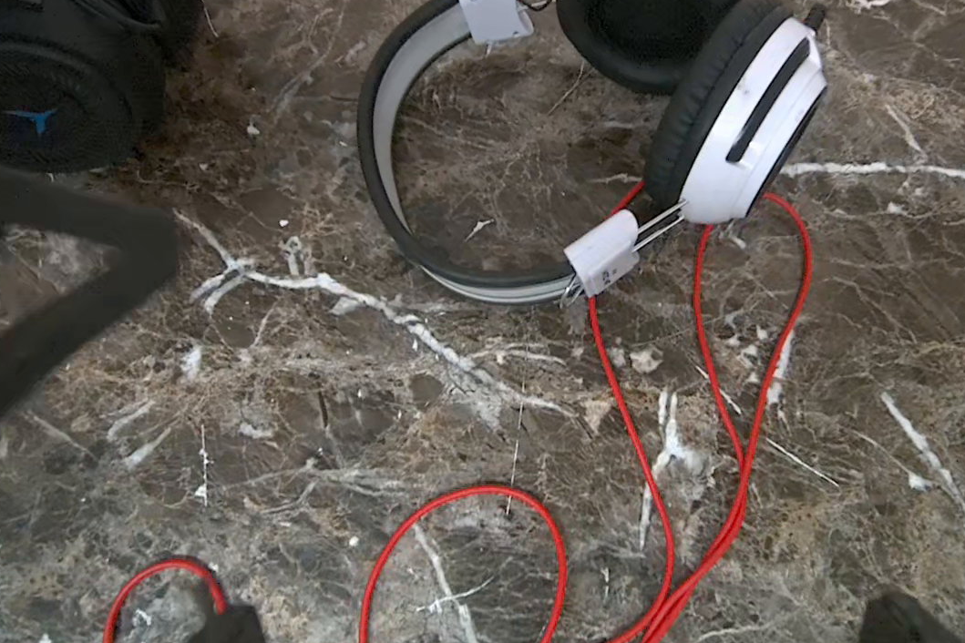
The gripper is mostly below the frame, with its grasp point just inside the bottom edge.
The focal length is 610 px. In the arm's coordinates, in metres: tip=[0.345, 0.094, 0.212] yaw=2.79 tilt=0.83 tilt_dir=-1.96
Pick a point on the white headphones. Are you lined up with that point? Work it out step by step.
White headphones: pixel (663, 15)
Going straight down, the gripper lands at: (542, 560)
Error right in the image ≈ 0.057 m
Error up in the image ≈ 0.238 m
Image right, in the arm's axes = (cos(yaw), sin(yaw)) = (cos(2.79), sin(2.79)) = (-0.939, 0.344)
Image up, in the arm's axes = (-sin(yaw), cos(yaw)) = (-0.344, -0.939)
Move = error right × image right + error up × image up = 0.057 × (-0.939, 0.344) + 0.238 × (-0.344, -0.939) = (-0.135, -0.204) m
New position = tip + move = (0.345, 0.094) + (-0.135, -0.204) = (0.210, -0.110) m
Distance to move = √((-0.135)² + (-0.204)²) = 0.245 m
Lined up (within 0.02 m)? 0.245 ≥ 0.02, so no
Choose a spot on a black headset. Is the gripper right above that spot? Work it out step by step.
Black headset: pixel (32, 19)
Going straight down, the gripper lands at: (542, 560)
Error right in the image ≈ -0.211 m
Error up in the image ≈ 0.195 m
Image right, in the arm's axes = (cos(yaw), sin(yaw)) = (cos(2.79), sin(2.79)) = (-0.939, 0.344)
Image up, in the arm's axes = (-sin(yaw), cos(yaw)) = (-0.344, -0.939)
Move = error right × image right + error up × image up = -0.211 × (-0.939, 0.344) + 0.195 × (-0.344, -0.939) = (0.131, -0.256) m
New position = tip + move = (0.345, 0.094) + (0.131, -0.256) = (0.476, -0.162) m
Distance to move = √(0.131² + (-0.256)²) = 0.288 m
Lined up (within 0.02 m)? 0.288 ≥ 0.02, so no
